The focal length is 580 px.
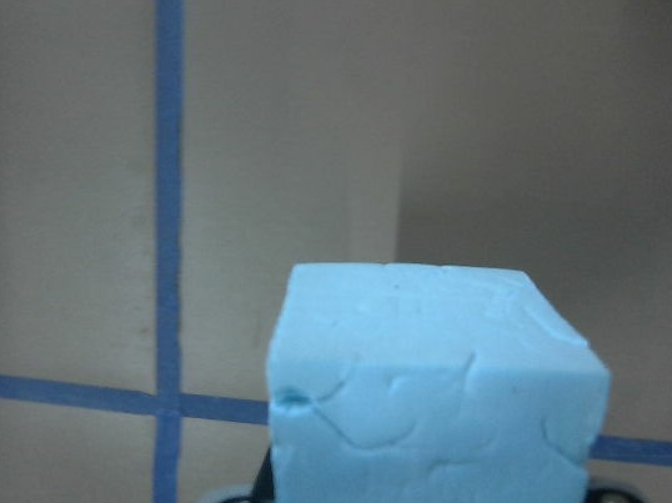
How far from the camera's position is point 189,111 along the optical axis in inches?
8.15

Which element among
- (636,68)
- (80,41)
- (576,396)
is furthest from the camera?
(80,41)

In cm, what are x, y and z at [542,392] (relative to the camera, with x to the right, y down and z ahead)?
(3.6, 2.4, 9.9)

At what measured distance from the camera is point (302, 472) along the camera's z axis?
0.340 ft

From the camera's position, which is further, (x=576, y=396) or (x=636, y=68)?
(x=636, y=68)

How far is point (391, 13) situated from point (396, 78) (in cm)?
2.1

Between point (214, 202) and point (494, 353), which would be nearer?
point (494, 353)

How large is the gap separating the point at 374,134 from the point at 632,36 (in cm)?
9.0

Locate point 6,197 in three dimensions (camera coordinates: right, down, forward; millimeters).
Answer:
(-123, -20, 222)

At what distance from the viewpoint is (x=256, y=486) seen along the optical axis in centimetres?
11.8

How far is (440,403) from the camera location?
101 mm

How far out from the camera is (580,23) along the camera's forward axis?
185 mm

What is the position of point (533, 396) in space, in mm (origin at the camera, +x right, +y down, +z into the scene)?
(34, 25, 99)

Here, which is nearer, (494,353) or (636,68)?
(494,353)

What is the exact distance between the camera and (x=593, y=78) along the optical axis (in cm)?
18.8

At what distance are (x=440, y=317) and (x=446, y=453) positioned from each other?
0.095 ft

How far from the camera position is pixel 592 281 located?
20.1 centimetres

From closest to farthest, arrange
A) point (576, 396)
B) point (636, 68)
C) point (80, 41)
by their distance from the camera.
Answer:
1. point (576, 396)
2. point (636, 68)
3. point (80, 41)

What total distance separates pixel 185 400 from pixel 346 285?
0.119m

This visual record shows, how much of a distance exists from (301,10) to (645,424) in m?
0.192

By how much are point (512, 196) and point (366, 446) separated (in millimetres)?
123

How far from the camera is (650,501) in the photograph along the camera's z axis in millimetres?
214

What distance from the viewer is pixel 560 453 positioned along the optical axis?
10.0cm
